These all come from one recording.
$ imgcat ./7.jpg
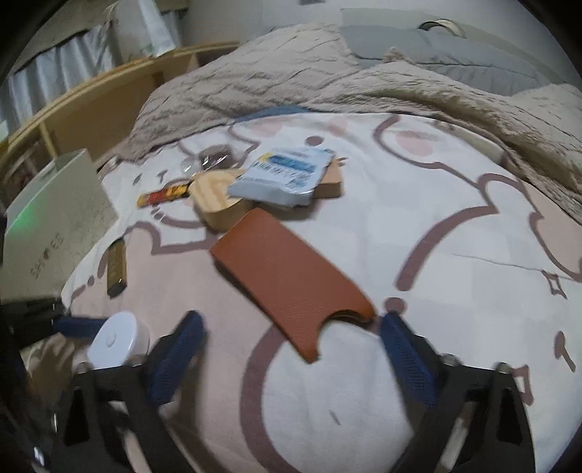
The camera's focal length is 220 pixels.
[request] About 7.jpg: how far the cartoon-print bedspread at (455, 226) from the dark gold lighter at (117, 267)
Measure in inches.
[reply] 11.4
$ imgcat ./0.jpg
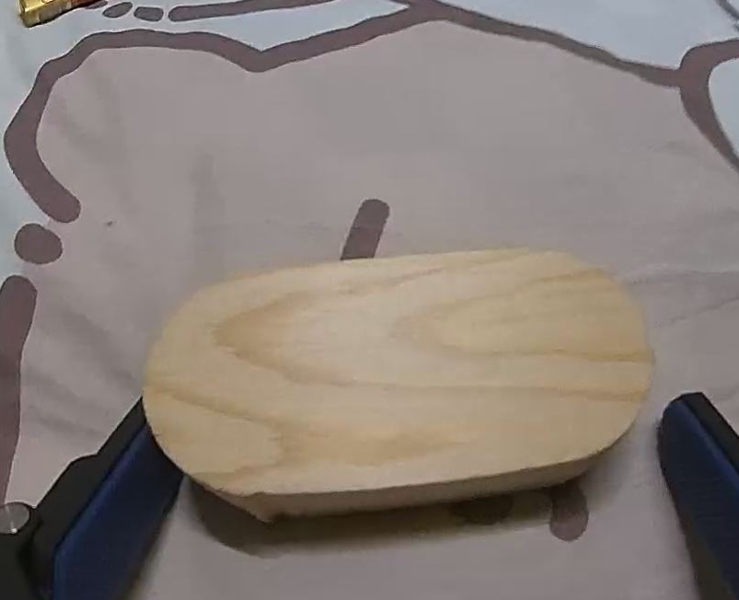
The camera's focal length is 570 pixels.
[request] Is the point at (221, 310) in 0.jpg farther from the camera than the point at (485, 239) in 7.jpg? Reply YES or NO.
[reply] NO
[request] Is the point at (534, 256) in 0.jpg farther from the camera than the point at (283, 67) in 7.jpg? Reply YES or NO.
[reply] NO
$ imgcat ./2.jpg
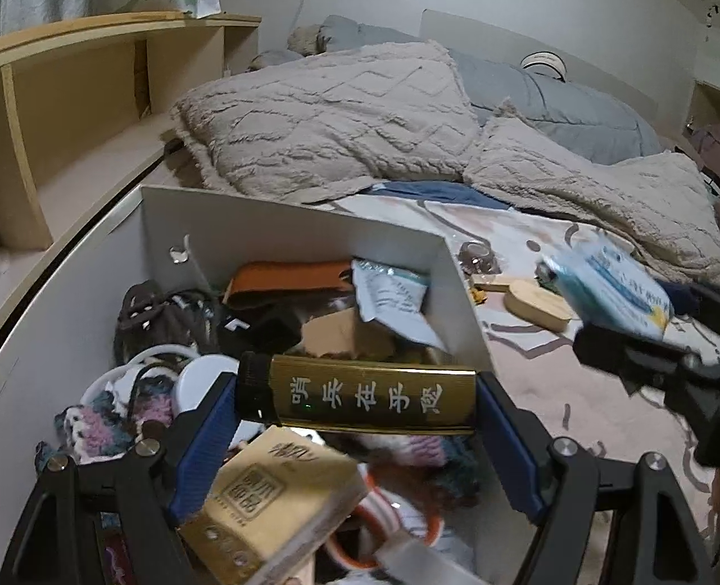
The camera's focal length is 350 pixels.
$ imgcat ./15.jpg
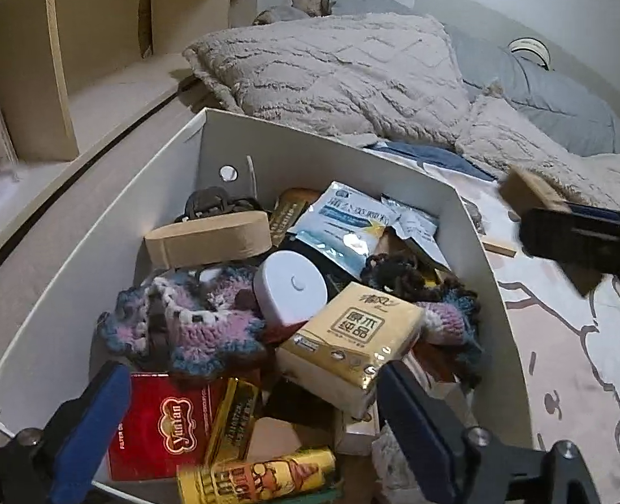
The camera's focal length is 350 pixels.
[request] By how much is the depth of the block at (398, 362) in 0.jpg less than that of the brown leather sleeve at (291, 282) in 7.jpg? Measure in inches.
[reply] 1.0
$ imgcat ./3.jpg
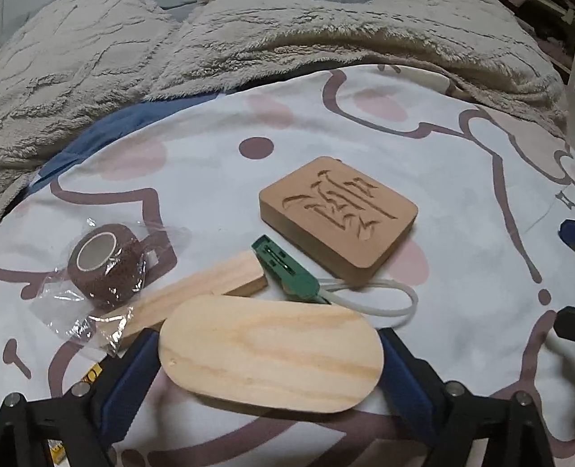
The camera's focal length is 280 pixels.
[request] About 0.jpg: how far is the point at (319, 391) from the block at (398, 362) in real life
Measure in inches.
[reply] 0.6
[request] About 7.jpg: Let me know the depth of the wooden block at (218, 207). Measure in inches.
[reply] 6.7
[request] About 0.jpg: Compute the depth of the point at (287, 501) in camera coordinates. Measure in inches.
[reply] 3.4
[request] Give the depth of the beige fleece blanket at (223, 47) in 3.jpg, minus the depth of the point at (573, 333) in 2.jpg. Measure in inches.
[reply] -4.2
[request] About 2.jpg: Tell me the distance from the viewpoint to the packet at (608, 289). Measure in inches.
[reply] 4.8
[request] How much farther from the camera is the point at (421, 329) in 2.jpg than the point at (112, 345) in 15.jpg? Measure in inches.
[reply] 2.3
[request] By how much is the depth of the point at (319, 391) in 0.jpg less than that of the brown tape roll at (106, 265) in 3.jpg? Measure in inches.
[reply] 1.1
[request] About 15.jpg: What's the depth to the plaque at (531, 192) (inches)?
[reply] 4.7
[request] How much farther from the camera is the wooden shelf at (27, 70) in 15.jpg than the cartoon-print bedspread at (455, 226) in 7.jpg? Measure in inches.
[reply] 5.6
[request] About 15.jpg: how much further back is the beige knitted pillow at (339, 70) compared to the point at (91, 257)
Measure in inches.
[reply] 17.0
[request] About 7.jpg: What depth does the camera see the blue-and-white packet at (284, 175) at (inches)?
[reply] 7.0
